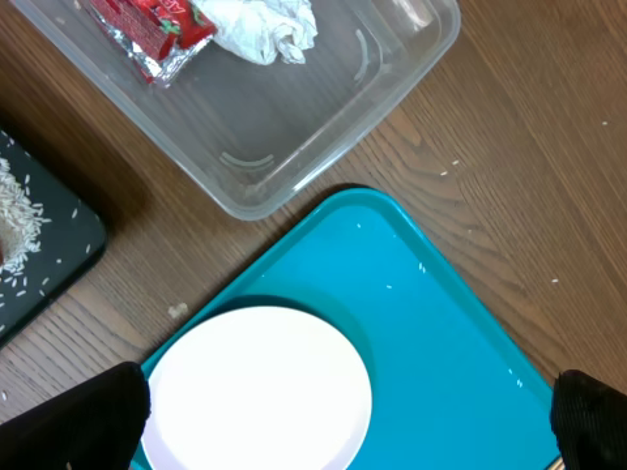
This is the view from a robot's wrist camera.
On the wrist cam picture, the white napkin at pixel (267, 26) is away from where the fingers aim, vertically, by 7 centimeters up.
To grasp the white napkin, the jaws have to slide left.
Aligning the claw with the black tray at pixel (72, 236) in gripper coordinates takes 20 centimeters to the left and 6 centimeters down.
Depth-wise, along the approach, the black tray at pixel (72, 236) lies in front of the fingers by 20 centimeters.
